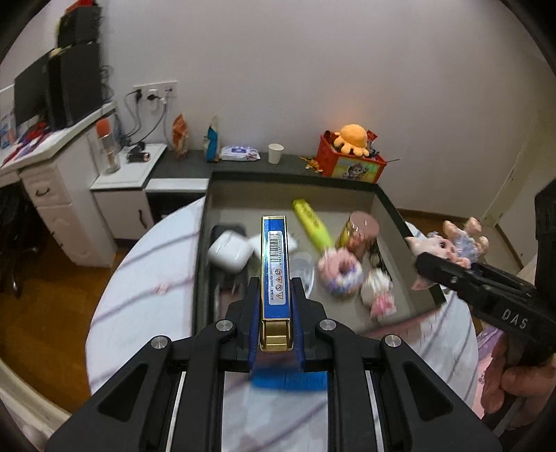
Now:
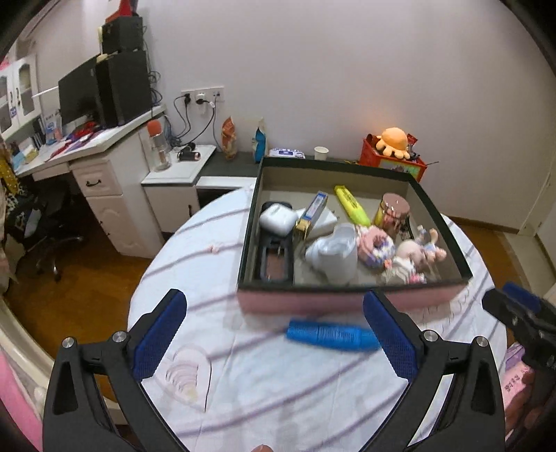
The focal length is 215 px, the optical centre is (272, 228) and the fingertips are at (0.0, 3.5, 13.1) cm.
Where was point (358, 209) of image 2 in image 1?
[320, 229]
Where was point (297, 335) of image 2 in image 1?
[264, 385]
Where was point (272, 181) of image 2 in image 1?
[223, 196]
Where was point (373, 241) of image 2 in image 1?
[338, 266]
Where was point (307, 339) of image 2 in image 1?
[275, 387]
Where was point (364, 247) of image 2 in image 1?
[328, 272]
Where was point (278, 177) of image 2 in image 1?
[230, 192]
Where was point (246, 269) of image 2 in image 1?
[198, 316]
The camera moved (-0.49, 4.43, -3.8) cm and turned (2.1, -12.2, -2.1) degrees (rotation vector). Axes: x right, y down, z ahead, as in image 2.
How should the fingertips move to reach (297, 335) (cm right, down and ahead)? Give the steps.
In image 1: (264, 385)
Lens distortion: too large to triangulate
Depth by eye: about 18.8 cm
Right of the camera: about 2.4 cm
Down from the camera: about 10.3 cm
From the fingertips = (right, down, depth) - fingertips = (2.4, 10.3, 18.8) - (0.0, 3.5, 13.1) = (2.4, 6.8, 5.7) cm
Would the fingertips close on that exact spot? no
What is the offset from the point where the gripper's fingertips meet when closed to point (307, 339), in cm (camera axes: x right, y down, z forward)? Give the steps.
In image 1: (275, 387)
Lens distortion: too large to triangulate
Depth by eye: about 18.6 cm
Right of the camera: about 3.4 cm
Down from the camera: about 10.8 cm
From the fingertips = (right, down, depth) - fingertips = (3.4, 10.8, 18.6) - (0.0, 3.5, 13.1) = (3.4, 7.3, 5.5) cm
Would the fingertips close on that exact spot? no
